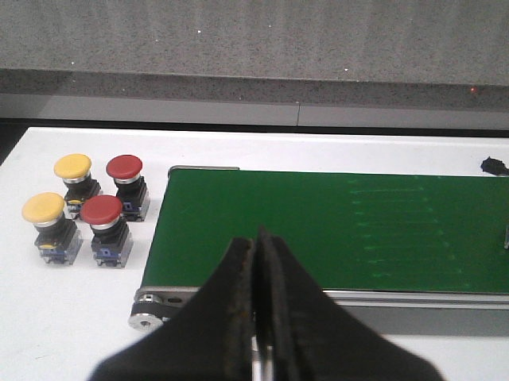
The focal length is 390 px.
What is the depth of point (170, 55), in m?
0.583
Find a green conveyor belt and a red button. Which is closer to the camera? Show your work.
Green conveyor belt: at (363, 232), depth ≈ 37.5 cm
Red button: at (122, 167), depth ≈ 43.2 cm
Comparison: 37.5 < 43.2
Closer to the camera: green conveyor belt
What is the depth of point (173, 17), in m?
0.697
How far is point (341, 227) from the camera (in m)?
0.379
